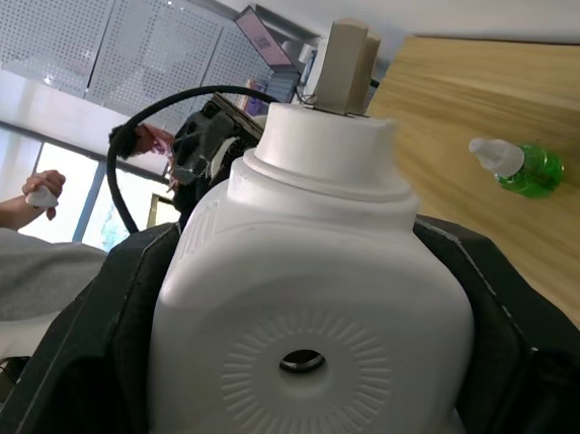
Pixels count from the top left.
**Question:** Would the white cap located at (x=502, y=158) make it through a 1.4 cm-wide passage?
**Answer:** No.

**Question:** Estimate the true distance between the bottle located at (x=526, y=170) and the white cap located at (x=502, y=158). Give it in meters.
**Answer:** Approximately 0.025 m.

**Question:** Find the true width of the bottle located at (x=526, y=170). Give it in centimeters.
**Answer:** Approximately 3.8 cm.

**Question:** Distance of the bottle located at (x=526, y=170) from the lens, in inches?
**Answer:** Approximately 12.6 in.

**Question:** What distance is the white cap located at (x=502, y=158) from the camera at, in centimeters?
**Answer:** Approximately 31.7 cm.

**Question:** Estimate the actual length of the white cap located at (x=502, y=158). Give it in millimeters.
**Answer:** Approximately 44 mm.

